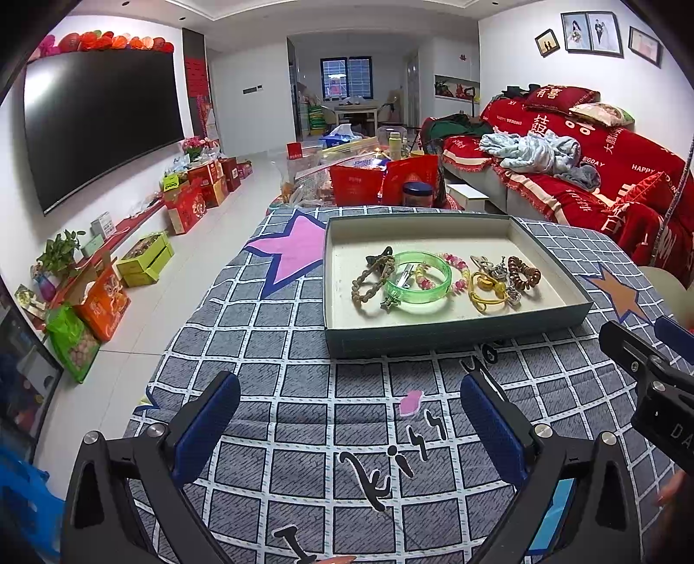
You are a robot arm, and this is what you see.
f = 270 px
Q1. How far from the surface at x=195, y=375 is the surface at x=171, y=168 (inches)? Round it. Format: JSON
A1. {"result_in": 110}

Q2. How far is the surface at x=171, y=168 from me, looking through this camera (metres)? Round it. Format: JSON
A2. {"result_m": 2.02}

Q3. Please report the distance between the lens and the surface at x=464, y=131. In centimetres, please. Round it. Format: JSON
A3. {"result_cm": 216}

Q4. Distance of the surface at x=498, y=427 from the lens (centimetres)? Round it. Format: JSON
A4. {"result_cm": 7}

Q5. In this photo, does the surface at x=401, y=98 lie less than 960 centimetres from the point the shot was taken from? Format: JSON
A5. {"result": true}

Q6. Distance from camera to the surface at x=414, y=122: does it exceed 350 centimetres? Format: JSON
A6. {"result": true}

